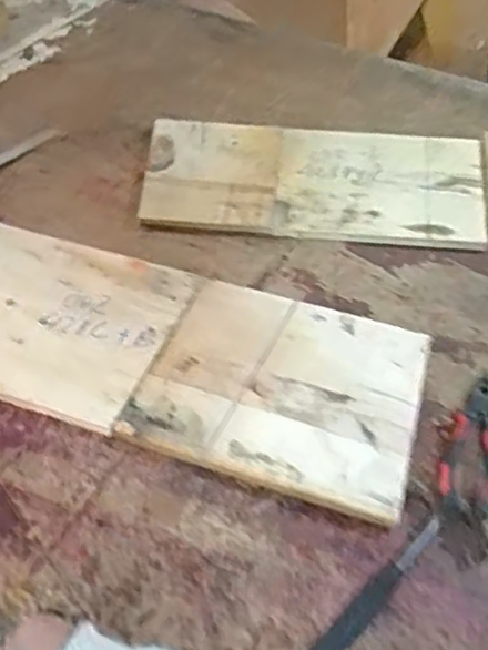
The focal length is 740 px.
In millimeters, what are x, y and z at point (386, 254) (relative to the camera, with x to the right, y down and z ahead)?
(180, -88, 944)

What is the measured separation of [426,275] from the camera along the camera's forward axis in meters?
0.93

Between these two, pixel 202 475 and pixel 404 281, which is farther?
pixel 404 281

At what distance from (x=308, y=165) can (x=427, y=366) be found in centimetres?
40.5

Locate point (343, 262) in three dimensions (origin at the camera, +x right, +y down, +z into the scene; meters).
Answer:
(0.124, -0.078, 0.934)

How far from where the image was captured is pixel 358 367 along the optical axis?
80.5cm

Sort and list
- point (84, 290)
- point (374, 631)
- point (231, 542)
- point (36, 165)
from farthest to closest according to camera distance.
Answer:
point (36, 165), point (84, 290), point (231, 542), point (374, 631)

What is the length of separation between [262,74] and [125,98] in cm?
23.9

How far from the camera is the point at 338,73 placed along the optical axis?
1.30 meters

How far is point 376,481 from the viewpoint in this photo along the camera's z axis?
0.70 metres

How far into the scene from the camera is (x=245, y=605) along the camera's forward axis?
2.075 feet

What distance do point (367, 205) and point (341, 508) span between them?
457mm

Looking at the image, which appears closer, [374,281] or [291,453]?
[291,453]

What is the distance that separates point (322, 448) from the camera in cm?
72.9

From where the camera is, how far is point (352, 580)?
64.8 cm

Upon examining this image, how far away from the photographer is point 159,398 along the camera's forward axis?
0.78 metres

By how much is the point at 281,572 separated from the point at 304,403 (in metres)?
0.18

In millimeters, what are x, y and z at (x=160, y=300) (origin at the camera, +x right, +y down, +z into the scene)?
(-100, -29, 886)

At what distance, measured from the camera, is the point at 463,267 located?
936 millimetres

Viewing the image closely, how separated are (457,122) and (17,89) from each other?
29.18 inches

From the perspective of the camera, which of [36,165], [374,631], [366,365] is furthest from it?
[36,165]

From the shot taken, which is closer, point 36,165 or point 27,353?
point 27,353

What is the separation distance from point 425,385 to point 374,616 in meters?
0.27
